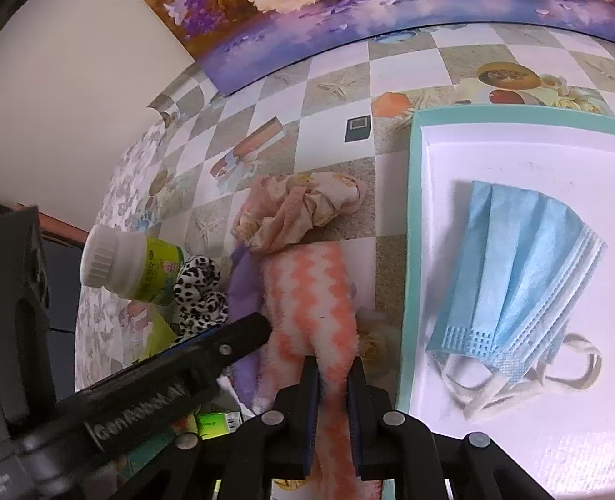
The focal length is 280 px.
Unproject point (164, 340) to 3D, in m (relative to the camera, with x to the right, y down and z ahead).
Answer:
(-0.132, 0.077, 0.221)

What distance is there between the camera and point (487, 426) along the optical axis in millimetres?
94

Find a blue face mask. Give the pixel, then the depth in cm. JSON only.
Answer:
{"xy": [514, 270], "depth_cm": 9.4}

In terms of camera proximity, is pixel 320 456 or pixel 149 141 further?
pixel 149 141

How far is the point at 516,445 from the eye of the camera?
0.081 metres

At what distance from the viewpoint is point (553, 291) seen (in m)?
0.085

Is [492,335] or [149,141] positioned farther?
[149,141]

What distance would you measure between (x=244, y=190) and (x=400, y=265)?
15.3 centimetres

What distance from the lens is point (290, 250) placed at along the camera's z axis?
152mm

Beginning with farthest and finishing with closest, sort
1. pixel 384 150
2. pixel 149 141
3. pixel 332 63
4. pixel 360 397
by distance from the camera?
1. pixel 149 141
2. pixel 332 63
3. pixel 384 150
4. pixel 360 397

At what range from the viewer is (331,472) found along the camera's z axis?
9.3 centimetres

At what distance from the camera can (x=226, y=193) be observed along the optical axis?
25.4cm

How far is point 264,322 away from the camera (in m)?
0.130

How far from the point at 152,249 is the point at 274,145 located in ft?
0.446

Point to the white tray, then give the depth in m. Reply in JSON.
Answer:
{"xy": [414, 243], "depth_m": 0.120}

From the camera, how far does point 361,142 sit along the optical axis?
0.620 feet

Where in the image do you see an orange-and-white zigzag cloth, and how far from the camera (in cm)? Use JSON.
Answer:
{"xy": [309, 298], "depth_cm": 12.5}

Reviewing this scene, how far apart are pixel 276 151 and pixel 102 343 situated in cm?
40.0

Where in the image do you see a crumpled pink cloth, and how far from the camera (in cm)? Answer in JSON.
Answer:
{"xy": [296, 211], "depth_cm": 15.3}

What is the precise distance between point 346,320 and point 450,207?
3.37 inches

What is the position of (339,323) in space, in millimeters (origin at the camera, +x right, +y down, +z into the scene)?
(13, 31, 115)
